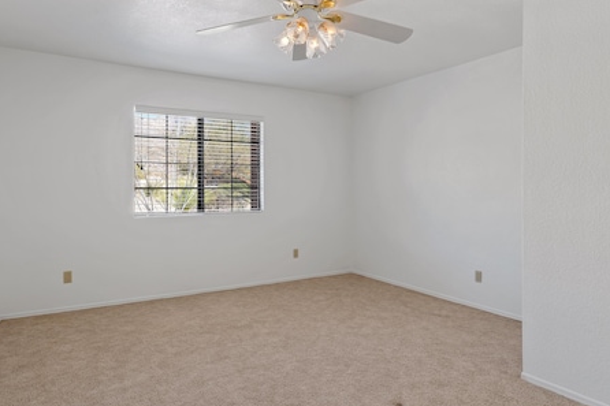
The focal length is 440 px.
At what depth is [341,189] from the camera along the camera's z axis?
5824 mm

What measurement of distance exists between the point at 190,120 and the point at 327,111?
1815 millimetres

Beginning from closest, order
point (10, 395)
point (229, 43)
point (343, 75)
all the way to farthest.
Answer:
point (10, 395), point (229, 43), point (343, 75)

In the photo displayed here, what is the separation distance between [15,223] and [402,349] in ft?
11.4

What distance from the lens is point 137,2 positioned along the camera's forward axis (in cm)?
280

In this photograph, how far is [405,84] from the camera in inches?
198

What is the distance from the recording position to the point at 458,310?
4.19 m

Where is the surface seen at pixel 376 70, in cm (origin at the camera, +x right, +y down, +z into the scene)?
(74, -137, 455)

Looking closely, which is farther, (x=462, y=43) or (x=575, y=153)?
(x=462, y=43)

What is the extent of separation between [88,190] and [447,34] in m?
3.51

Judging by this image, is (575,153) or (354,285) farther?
(354,285)

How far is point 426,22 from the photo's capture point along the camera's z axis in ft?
10.7

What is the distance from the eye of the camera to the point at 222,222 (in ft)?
16.2

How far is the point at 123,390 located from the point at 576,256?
265 cm

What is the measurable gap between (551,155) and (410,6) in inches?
51.8

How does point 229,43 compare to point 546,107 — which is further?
point 229,43

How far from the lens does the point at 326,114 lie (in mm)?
5684

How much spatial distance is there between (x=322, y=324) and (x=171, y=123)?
2.61 metres

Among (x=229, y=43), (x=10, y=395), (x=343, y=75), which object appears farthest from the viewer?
(x=343, y=75)

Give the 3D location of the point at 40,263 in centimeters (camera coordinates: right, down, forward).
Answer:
(-242, 55, 398)

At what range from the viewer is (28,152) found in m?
3.91

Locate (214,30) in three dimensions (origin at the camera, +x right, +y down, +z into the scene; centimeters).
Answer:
(-49, -93, 235)

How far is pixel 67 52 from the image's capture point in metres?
3.89
